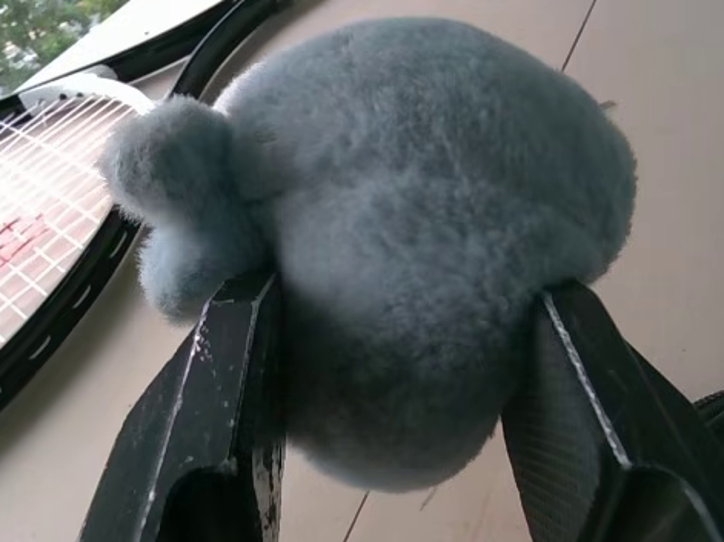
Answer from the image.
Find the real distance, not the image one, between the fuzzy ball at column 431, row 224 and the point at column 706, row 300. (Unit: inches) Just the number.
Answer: 6.3
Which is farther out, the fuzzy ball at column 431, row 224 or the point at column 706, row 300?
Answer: point at column 706, row 300
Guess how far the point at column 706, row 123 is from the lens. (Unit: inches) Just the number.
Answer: 10.1
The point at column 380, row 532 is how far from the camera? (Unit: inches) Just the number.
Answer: 6.8
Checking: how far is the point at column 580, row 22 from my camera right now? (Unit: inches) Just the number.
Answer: 13.2
